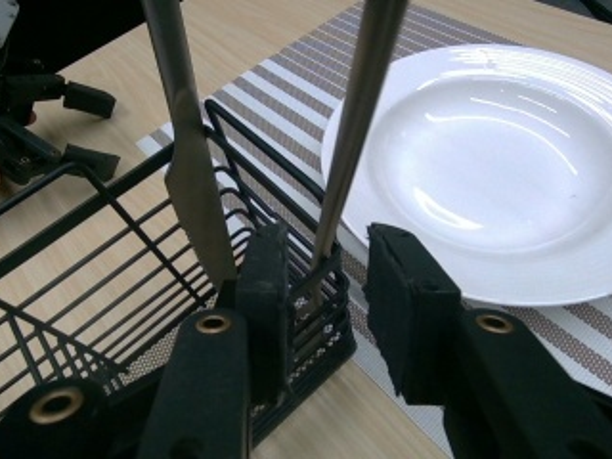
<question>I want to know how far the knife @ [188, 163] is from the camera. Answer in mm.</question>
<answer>Around 158 millimetres</answer>
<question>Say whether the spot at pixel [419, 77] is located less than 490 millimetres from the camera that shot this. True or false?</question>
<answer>True</answer>
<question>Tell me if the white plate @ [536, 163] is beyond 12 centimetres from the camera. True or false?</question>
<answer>True</answer>
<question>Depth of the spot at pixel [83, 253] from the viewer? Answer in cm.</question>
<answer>Around 29.5 centimetres</answer>
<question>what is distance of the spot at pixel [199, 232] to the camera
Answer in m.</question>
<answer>Around 0.179 metres</answer>
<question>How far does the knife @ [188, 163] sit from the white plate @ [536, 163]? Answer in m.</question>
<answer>Around 0.236 metres</answer>
